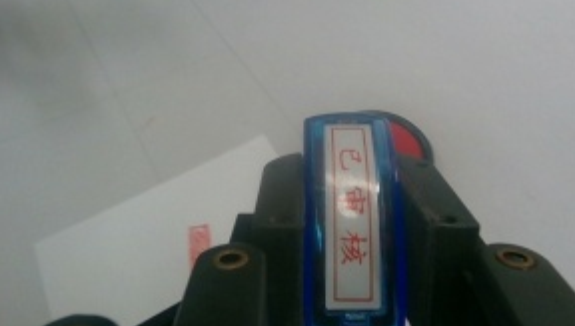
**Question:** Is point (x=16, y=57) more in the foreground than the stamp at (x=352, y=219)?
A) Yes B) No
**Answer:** B) No

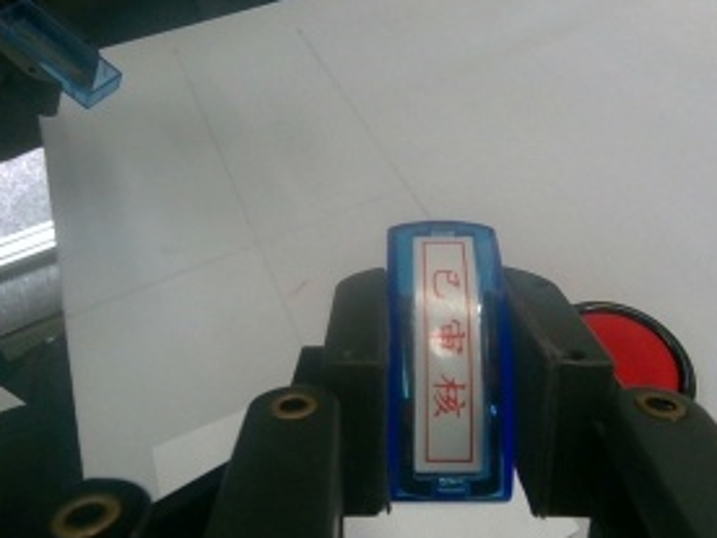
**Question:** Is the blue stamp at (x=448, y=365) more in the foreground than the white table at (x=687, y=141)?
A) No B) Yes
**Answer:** B) Yes

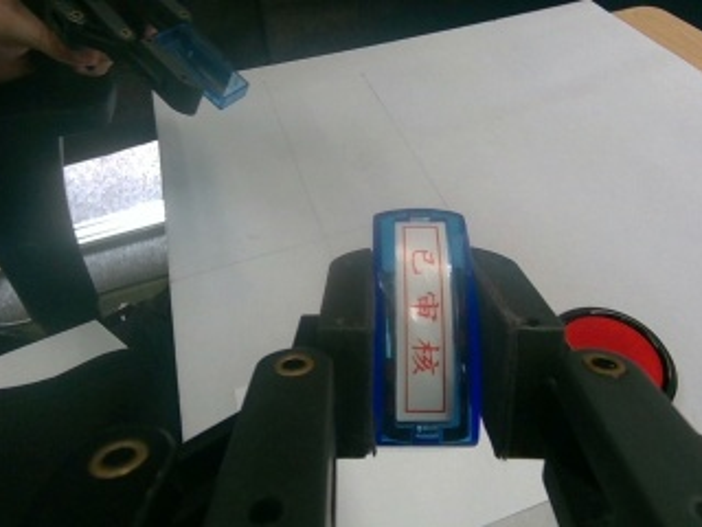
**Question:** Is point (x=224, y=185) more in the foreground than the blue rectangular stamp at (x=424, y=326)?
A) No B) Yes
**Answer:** A) No

